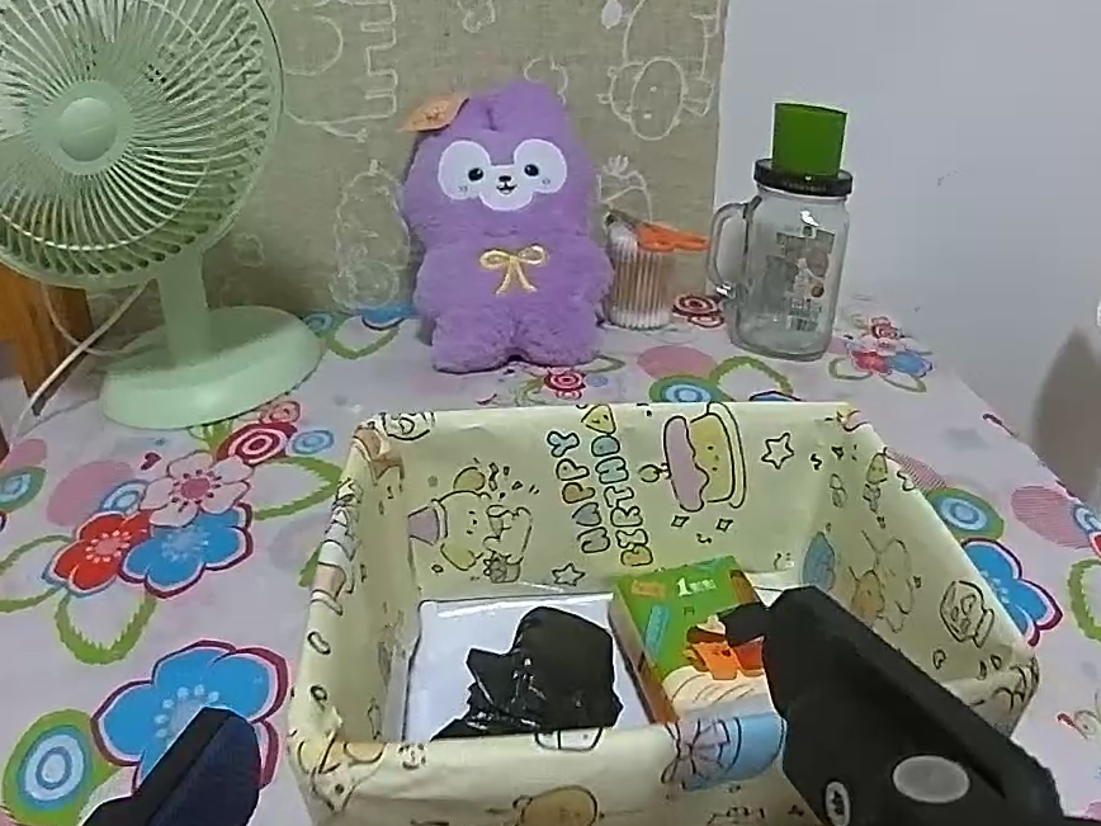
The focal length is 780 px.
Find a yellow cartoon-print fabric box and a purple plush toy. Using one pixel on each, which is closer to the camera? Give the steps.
Yellow cartoon-print fabric box: pixel (482, 503), depth ~ 29.9 cm
Purple plush toy: pixel (496, 193), depth ~ 50.5 cm
Depths: 29.9 < 50.5
Closer: yellow cartoon-print fabric box
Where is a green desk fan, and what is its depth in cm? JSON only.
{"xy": [109, 90], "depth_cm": 31.0}
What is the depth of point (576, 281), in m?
0.524
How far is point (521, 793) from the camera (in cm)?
16.3
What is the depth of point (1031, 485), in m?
0.432
